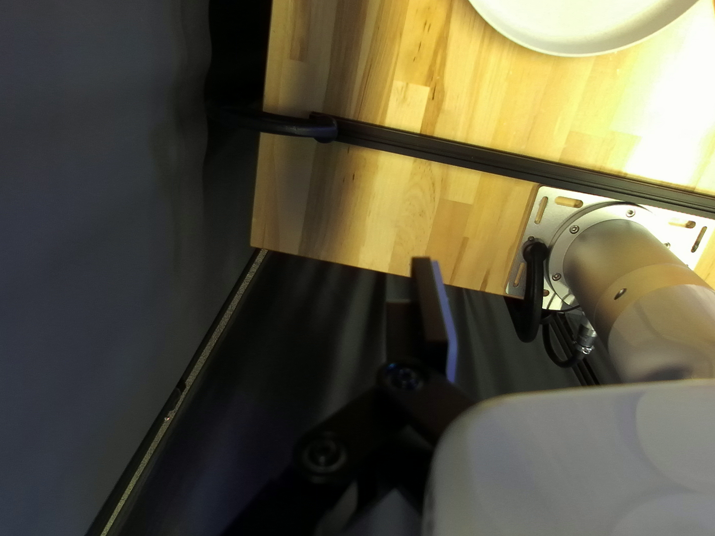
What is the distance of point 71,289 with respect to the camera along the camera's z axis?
447mm

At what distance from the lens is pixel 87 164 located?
1.415ft

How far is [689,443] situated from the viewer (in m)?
0.069

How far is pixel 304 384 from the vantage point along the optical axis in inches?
32.19

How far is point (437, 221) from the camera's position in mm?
555

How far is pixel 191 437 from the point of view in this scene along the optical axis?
0.715 metres

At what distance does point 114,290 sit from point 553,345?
483 mm

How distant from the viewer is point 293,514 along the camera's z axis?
0.085m

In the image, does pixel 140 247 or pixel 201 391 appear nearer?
pixel 140 247

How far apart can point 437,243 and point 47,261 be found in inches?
14.07

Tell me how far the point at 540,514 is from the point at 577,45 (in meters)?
0.488

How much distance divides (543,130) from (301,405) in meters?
0.507

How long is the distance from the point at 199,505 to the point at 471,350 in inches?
18.70

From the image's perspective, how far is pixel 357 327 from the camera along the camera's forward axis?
941 millimetres

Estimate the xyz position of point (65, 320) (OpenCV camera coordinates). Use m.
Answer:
(-0.244, 0.044, 0.450)

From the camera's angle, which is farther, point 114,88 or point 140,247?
point 140,247

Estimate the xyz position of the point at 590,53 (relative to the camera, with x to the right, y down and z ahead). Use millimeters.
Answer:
(201, -184, 458)

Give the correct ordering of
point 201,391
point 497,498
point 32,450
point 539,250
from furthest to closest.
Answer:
point 201,391
point 539,250
point 32,450
point 497,498

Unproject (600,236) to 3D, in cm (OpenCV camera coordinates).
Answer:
(22.8, -3.0, 49.4)

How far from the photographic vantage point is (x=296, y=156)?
0.537m

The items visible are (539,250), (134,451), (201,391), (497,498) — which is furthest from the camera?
(201,391)

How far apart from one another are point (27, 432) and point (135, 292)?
17.9 cm

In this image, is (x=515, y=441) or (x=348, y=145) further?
(x=348, y=145)
